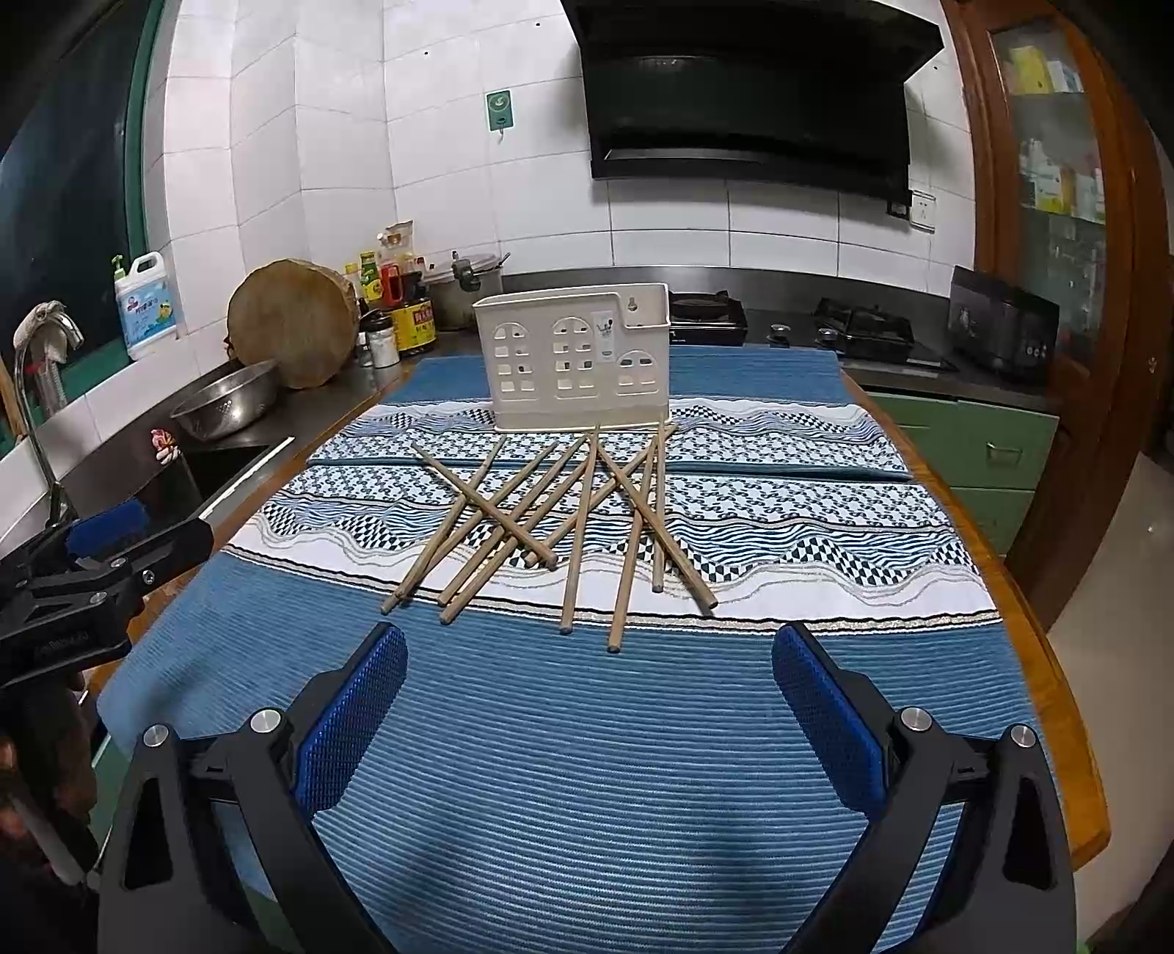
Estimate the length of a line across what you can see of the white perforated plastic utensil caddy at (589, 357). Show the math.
True size ≈ 18.6 cm
Opposite edges: (486, 364), (668, 352)
Apparent size = √((668 - 486)² + (364 - 352)²) = 182 px
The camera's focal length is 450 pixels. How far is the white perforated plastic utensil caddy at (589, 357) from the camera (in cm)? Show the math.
Distance = focal length × true size / apparent size = 450 × 18.6 / 182 = 46.0 cm
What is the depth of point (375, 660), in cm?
9.0
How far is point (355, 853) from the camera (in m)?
0.143
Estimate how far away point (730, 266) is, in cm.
109.2
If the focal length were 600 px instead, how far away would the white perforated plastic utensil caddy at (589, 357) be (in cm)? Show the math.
Distance = focal length × true size / apparent size = 600 × 18.6 / 182 = 61.3 cm
